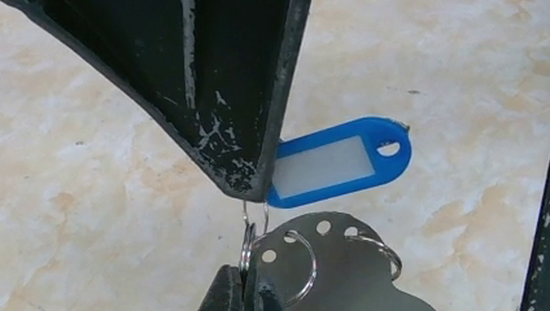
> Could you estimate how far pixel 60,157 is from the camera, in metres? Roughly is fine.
approximately 0.40m
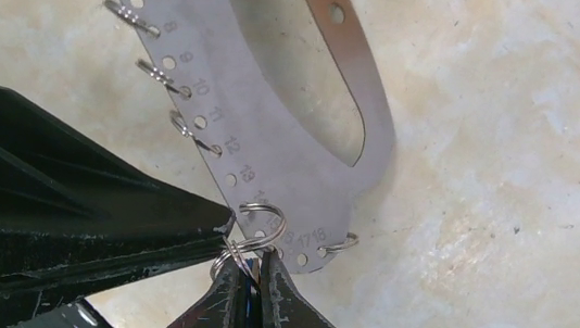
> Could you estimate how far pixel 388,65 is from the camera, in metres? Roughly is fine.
approximately 0.19m
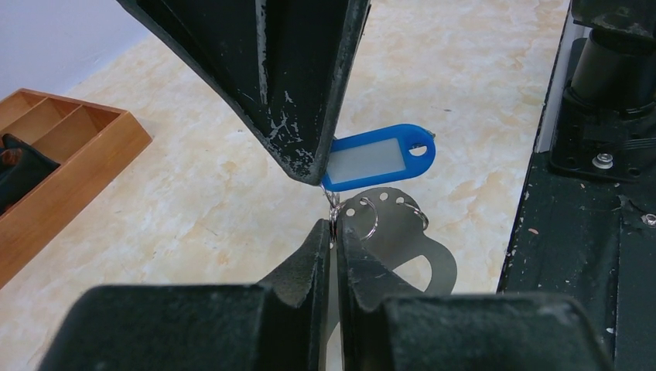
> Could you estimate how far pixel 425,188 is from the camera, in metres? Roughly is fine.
approximately 0.29m
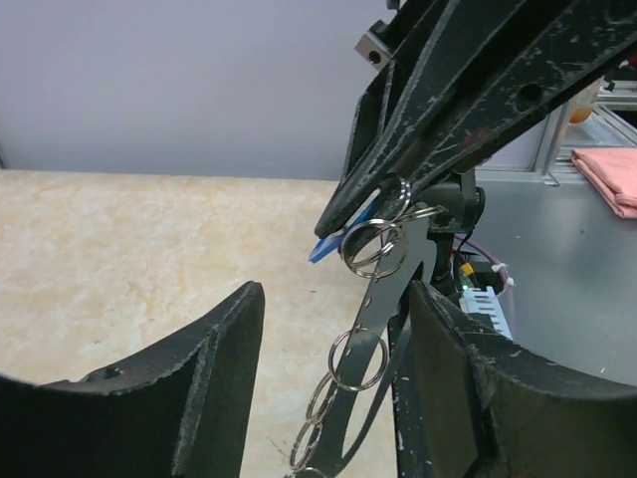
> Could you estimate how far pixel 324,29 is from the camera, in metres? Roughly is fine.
approximately 0.66m
